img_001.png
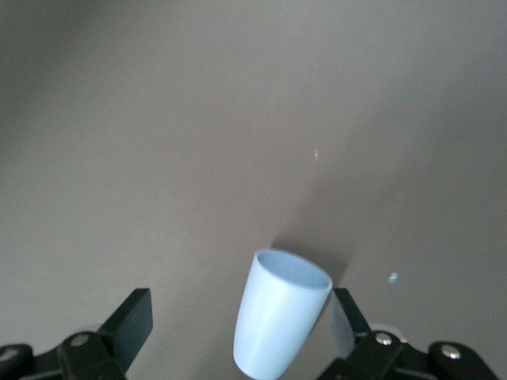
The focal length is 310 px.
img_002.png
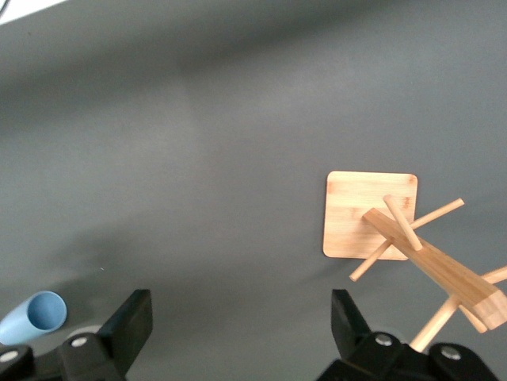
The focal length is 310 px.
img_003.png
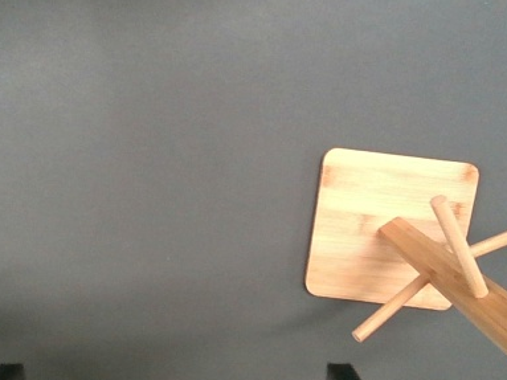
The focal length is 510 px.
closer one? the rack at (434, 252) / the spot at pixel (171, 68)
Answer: The rack at (434, 252) sits closer.
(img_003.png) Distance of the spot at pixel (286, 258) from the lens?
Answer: The spot at pixel (286, 258) sits about 56.7 centimetres away.
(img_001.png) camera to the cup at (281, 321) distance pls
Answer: Around 25.2 centimetres.
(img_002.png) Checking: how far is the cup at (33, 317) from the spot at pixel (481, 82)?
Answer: It's about 92.9 centimetres.
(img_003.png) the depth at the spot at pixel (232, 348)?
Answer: The camera is 58.0 centimetres from the spot at pixel (232, 348).
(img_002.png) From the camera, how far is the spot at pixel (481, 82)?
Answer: 52.8 centimetres from the camera.
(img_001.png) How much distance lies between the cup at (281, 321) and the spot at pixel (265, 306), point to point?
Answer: ~1.8 centimetres
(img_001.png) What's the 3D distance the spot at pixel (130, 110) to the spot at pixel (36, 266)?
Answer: About 20.6 centimetres.
